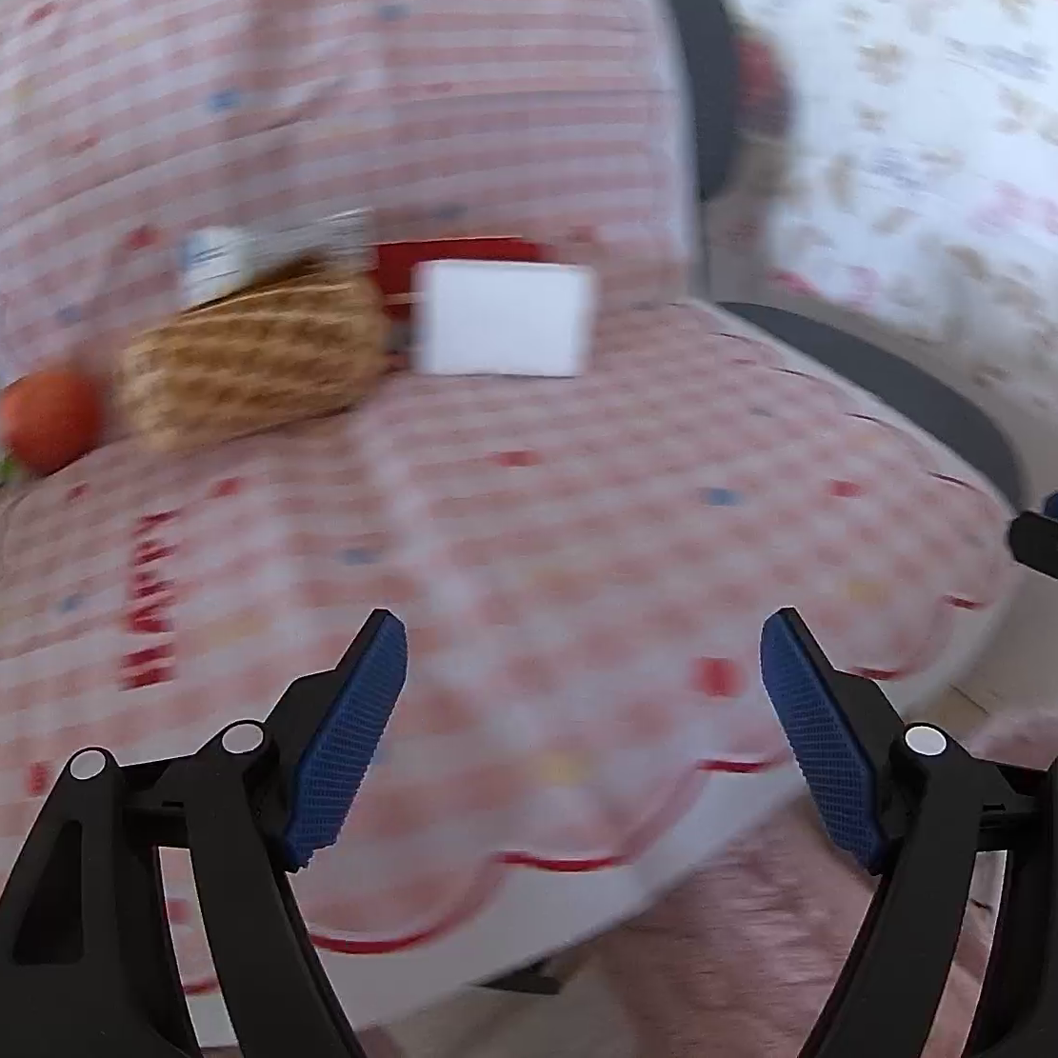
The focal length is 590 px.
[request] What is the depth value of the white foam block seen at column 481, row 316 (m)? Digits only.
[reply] 0.343
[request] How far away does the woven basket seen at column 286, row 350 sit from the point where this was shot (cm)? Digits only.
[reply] 26.6
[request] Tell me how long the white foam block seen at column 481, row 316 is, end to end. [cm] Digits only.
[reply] 11.0
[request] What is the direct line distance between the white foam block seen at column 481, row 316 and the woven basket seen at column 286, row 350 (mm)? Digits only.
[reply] 122
